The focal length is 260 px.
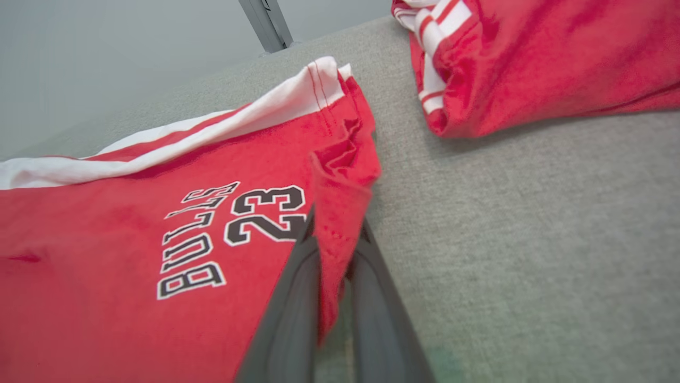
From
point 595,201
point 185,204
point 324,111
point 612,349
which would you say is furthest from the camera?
point 324,111

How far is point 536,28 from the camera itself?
11.0 centimetres

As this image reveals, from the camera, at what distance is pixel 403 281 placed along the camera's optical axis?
0.315 ft

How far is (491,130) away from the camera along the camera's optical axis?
0.107 metres

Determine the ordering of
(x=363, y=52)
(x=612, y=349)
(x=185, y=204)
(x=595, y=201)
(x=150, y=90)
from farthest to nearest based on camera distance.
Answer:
1. (x=150, y=90)
2. (x=363, y=52)
3. (x=185, y=204)
4. (x=595, y=201)
5. (x=612, y=349)

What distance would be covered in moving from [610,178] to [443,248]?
0.072 m

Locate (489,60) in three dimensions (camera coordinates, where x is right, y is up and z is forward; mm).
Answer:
(59, 50, 101)

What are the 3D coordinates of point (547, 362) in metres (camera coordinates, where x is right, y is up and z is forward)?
(0.062, -0.053, 0.074)

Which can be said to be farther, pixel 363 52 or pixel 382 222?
pixel 363 52

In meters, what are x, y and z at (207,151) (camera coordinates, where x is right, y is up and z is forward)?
(-0.079, 0.021, 0.155)

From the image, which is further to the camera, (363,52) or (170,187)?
(363,52)

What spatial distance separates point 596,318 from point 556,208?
0.128 feet

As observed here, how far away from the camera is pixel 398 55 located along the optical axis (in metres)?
0.186

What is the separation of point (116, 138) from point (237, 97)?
12.5 cm

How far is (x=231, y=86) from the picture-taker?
0.766ft

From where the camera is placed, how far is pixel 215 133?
0.150m

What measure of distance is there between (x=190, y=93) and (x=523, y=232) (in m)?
0.283

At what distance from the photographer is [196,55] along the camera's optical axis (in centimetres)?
53.2

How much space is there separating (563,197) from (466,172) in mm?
37

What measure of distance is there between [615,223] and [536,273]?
36mm

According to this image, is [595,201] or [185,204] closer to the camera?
[595,201]

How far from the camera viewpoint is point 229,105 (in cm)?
20.7

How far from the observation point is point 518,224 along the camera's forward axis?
0.098 m
